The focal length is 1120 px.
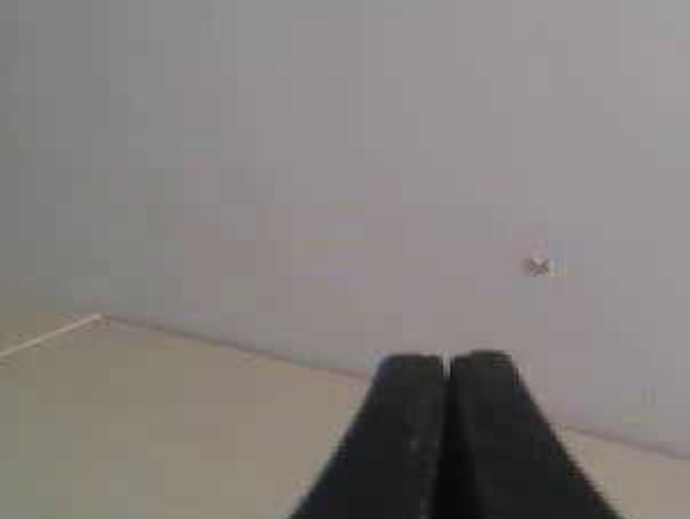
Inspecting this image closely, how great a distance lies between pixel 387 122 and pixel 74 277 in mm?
422

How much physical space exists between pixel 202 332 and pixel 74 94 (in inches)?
9.44

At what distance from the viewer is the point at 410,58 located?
79.1cm

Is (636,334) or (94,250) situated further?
(94,250)

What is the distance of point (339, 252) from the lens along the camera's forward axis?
0.90 m

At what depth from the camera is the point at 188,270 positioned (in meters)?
1.01

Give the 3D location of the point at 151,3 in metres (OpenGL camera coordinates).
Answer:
(-0.158, 0.210, -0.922)

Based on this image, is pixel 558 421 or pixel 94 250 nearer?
pixel 558 421

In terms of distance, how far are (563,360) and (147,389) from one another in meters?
0.35

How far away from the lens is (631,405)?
0.79 m

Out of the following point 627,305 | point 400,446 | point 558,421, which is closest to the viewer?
point 400,446

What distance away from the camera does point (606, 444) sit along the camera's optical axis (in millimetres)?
798

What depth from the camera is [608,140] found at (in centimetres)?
71.9

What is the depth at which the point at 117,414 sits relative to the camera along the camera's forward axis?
0.91 m

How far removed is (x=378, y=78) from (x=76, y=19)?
12.34 inches

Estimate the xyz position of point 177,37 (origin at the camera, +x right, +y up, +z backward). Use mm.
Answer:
(-137, 181, -918)

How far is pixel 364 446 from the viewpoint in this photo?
0.320 ft

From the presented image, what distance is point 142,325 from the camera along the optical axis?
1.07 m

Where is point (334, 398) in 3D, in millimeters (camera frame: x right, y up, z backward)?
(-7, -107, -901)

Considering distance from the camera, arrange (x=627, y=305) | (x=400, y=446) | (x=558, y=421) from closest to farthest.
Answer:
1. (x=400, y=446)
2. (x=627, y=305)
3. (x=558, y=421)

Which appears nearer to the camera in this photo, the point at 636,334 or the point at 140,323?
the point at 636,334

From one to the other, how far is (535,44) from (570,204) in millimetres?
112

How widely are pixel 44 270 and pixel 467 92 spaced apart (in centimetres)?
53.6
